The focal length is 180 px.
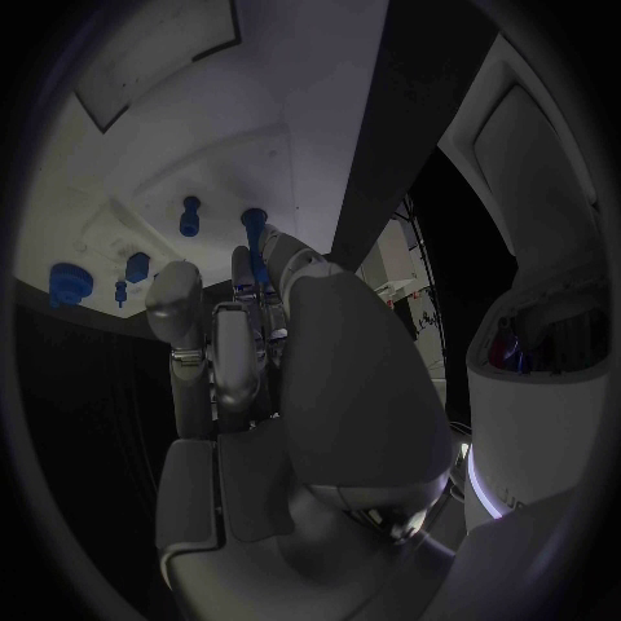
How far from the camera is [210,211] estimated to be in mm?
110

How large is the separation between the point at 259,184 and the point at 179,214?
6.2 cm

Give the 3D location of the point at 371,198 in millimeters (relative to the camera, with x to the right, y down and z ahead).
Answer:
(65, -88, 152)

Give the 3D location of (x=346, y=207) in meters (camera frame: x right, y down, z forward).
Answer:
(0.039, -0.080, 0.157)

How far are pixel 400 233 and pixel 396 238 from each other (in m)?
0.089

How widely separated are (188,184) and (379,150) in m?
0.133

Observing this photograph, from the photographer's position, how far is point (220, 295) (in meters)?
0.274

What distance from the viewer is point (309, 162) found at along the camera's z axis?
0.336 feet

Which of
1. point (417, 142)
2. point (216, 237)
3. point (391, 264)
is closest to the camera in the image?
point (417, 142)

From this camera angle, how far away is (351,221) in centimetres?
18.2

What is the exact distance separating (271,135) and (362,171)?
0.256 ft

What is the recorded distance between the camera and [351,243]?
232 mm

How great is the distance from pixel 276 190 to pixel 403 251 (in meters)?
1.637

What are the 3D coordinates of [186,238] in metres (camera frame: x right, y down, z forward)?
(-0.104, -0.050, 0.126)

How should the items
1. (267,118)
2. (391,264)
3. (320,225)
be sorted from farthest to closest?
(391,264), (320,225), (267,118)

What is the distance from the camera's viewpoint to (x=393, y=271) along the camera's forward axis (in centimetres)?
136.6

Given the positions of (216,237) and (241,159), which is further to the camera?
(216,237)

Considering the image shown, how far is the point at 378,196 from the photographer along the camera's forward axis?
15.0cm

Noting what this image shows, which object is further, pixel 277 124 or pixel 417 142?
pixel 417 142

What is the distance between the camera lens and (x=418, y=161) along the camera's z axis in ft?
0.370

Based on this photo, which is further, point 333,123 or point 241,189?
point 241,189

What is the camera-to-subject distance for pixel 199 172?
0.262ft

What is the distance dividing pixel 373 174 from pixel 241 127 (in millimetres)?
106
